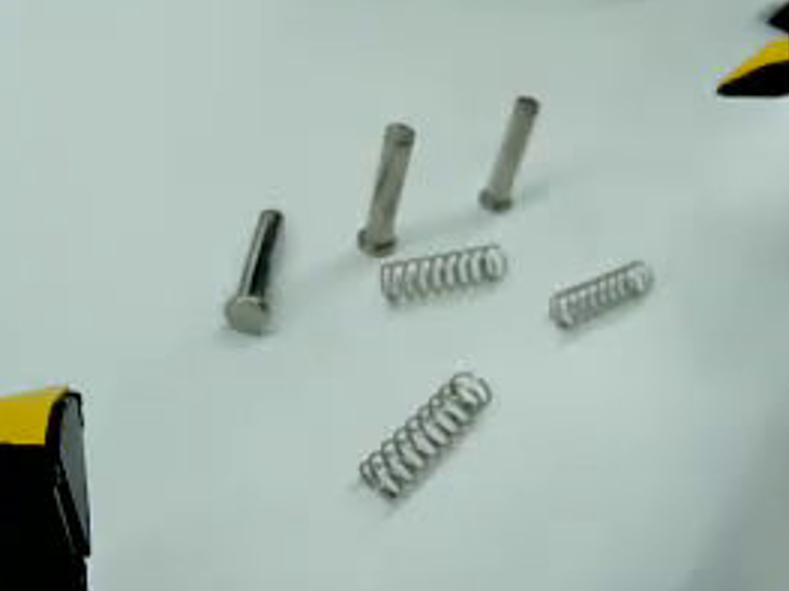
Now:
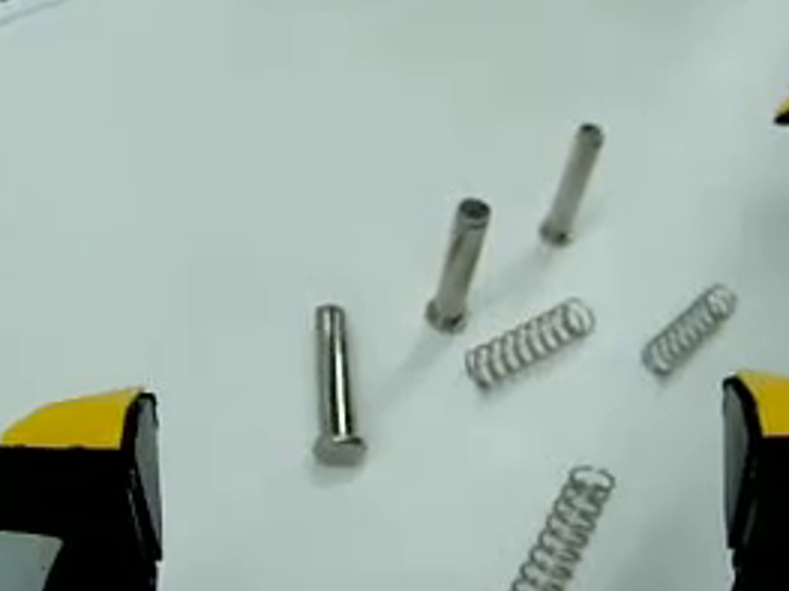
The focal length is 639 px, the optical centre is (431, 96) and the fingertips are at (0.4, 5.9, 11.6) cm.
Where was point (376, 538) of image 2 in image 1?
[265, 398]
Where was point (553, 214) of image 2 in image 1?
[493, 181]
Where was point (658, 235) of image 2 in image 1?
[593, 215]
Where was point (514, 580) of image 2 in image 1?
[371, 461]
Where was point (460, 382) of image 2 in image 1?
[373, 293]
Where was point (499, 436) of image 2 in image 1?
[396, 340]
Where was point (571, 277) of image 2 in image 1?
[498, 232]
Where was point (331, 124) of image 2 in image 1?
[317, 93]
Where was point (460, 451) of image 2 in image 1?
[358, 345]
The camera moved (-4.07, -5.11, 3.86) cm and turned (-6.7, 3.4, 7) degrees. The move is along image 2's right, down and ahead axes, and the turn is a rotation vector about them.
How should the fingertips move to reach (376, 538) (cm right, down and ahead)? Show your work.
In image 1: (265, 398)
Lens distortion: too large to triangulate
Depth by eye ≈ 16.1 cm
Right of the camera ≈ -1.7 cm
Down from the camera ≈ 13.5 cm
From the fingertips = (right, down, depth) - fingertips = (-1.7, 13.5, 16.1) - (0.4, 5.9, 11.6) = (-2.1, 7.6, 4.5) cm
Between the fingers? no
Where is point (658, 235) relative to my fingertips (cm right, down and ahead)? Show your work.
In image 1: (593, 215)
Lens distortion: large, but it has little effect on this depth
Without the rotation = (593, 215) rotated by (6.7, -3.4, -7) degrees = (560, 120)
Parallax in y = 120 - 235 = -115 px
Pixels from centre = 120 - 96 = 24 px
Depth = (focal length × move down - pixels from centre × move ahead) / parallax = (639 × (-5.11) - 24 × 3.86) / (-115) = (-3265.29 - 92.64) / (-115) = -3357.93 / (-115) = 29.2 cm
Right of the camera ≈ 11.0 cm
Down from the camera ≈ 6.8 cm
From the fingertips = (right, down, depth) - fingertips = (11.0, 6.8, 29.2) - (0.4, 5.9, 11.6) = (10.6, 0.9, 17.6) cm
Between the fingers? no
